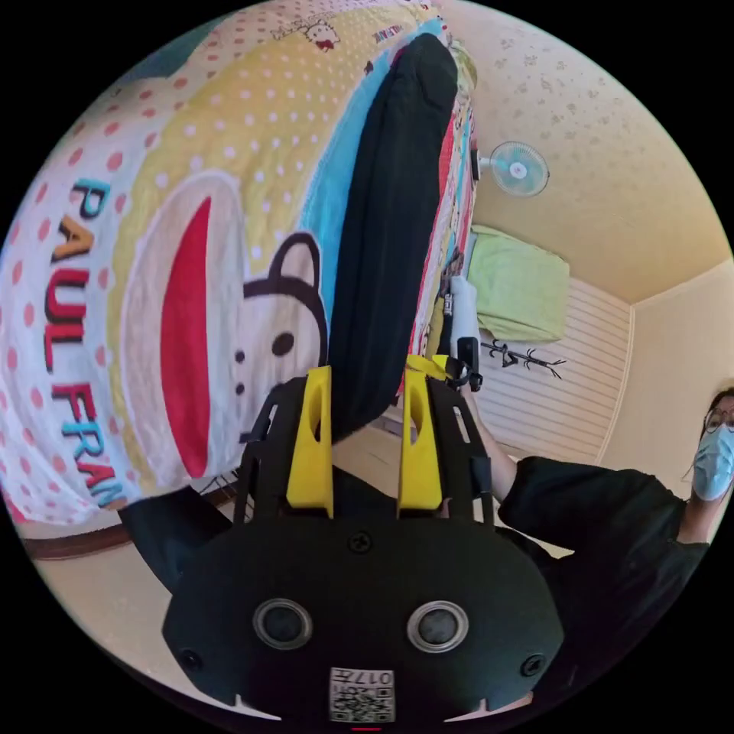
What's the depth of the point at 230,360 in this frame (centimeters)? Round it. 10 centimeters
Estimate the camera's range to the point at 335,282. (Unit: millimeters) 165 millimeters
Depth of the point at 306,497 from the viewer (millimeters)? 61 millimeters
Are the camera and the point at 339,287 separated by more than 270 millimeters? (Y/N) N
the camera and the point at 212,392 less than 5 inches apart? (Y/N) Y
